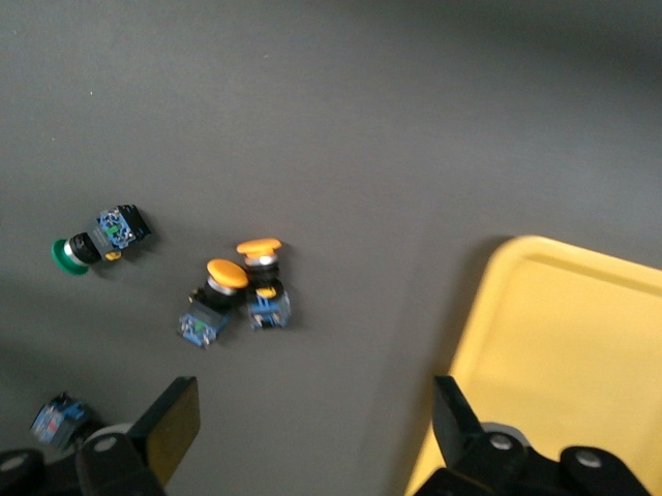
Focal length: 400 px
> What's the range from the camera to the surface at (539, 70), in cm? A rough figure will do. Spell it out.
Thirty-four centimetres
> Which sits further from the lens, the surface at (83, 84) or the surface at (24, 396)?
The surface at (24, 396)
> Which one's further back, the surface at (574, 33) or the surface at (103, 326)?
The surface at (103, 326)
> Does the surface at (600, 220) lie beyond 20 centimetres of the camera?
Yes
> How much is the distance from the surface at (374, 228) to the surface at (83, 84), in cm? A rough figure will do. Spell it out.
Thirty centimetres
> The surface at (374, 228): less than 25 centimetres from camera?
No
